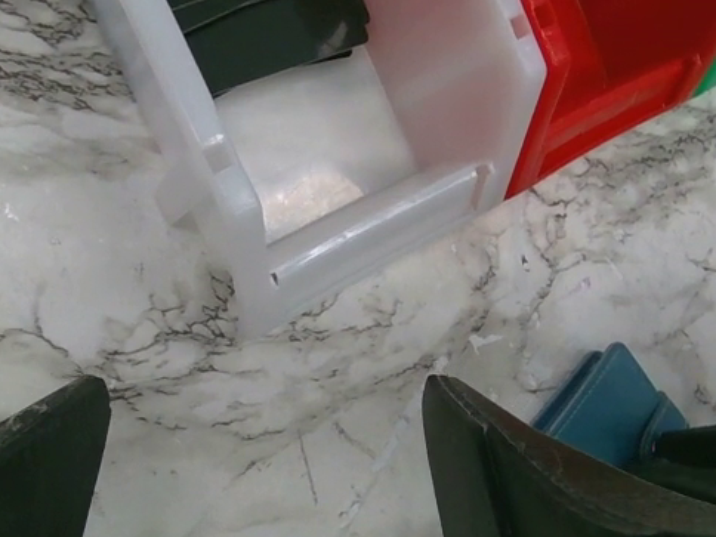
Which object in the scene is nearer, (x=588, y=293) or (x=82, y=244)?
(x=82, y=244)

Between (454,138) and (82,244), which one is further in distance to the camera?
(454,138)

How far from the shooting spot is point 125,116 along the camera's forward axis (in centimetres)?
23.6

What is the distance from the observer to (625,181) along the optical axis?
0.342 metres

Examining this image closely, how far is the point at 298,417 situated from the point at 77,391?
0.142 meters

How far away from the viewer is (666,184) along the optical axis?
354 millimetres

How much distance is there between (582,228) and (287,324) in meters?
0.160

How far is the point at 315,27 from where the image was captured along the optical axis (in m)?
0.254

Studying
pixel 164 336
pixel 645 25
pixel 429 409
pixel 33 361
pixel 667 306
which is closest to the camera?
pixel 429 409

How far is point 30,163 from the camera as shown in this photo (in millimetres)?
220

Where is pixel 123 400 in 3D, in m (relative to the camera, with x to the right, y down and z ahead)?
(-0.087, 0.049, 0.228)

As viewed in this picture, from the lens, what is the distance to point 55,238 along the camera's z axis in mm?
222

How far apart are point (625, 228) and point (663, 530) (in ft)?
0.994

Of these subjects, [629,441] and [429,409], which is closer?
[429,409]

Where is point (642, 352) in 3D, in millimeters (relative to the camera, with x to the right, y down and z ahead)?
(145, 44, 340)

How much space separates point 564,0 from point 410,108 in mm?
114

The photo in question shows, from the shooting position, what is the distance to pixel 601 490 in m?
0.083

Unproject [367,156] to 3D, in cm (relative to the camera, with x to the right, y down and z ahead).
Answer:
(0.3, -4.7, 27.6)

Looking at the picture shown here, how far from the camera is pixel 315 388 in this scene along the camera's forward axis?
0.858 feet

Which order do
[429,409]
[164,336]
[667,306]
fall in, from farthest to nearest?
[667,306] > [164,336] > [429,409]

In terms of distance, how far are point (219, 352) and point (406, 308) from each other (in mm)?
85

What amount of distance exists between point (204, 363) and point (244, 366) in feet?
0.053

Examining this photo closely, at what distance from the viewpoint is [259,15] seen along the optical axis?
0.796 ft
